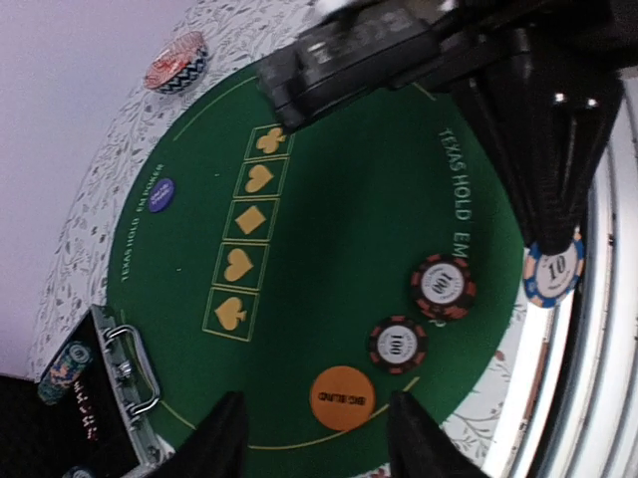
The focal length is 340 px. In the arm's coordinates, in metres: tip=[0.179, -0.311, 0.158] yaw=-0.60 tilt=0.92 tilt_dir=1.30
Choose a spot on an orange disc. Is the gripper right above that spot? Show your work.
Orange disc: pixel (342, 393)
Where the gripper would land: (397, 385)
Error right in the picture: about -0.040 m
Error up in the picture: about -0.005 m
Picture right, in the arm's axes = (cos(yaw), sin(yaw)) = (cos(-0.60), sin(-0.60)) = (0.825, -0.565)
Picture up, in the arm's axes = (-sin(yaw), cos(yaw)) = (0.565, 0.825)
Move = error right * picture right + error up * picture up = -0.040 * (0.825, -0.565) + (-0.005) * (0.565, 0.825) = (-0.036, 0.018) m
Goal = tip + move = (0.179, -0.311) + (-0.036, 0.018) = (0.143, -0.293) m
Distance to move = sqrt((-0.036)^2 + 0.018^2) = 0.040 m
Lined up (within 0.02 m)? 0.040 >= 0.02, so no
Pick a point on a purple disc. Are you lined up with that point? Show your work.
Purple disc: pixel (162, 193)
Where the gripper would land: (397, 385)
Error right in the picture: about -0.268 m
Error up in the picture: about 0.213 m
Picture right, in the arm's axes = (cos(yaw), sin(yaw)) = (cos(-0.60), sin(-0.60)) = (0.825, -0.565)
Picture up, in the arm's axes = (-sin(yaw), cos(yaw)) = (0.565, 0.825)
Move = error right * picture right + error up * picture up = -0.268 * (0.825, -0.565) + 0.213 * (0.565, 0.825) = (-0.101, 0.327) m
Goal = tip + move = (0.179, -0.311) + (-0.101, 0.327) = (0.078, 0.016) m
Distance to move = sqrt((-0.101)^2 + 0.327^2) = 0.342 m
Lined up (within 0.02 m)? 0.342 >= 0.02, so no
